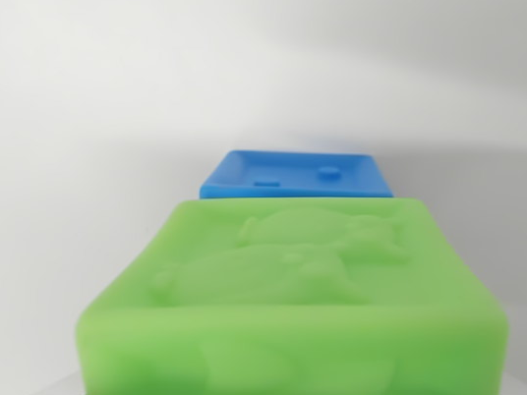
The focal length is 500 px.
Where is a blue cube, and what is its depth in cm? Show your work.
Location: (260, 174)
Edge pixels: (211, 174), (379, 173)
Size in the image = √((379 - 211)² + (174 - 173)²) = 168 px
Physical size ≈ 5.6 cm
Depth = focal length × physical size / size in the image = 500 × 5.6 / 168 = 16.7 cm
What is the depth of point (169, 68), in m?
0.179
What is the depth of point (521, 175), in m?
0.189
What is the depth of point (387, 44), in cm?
17.6
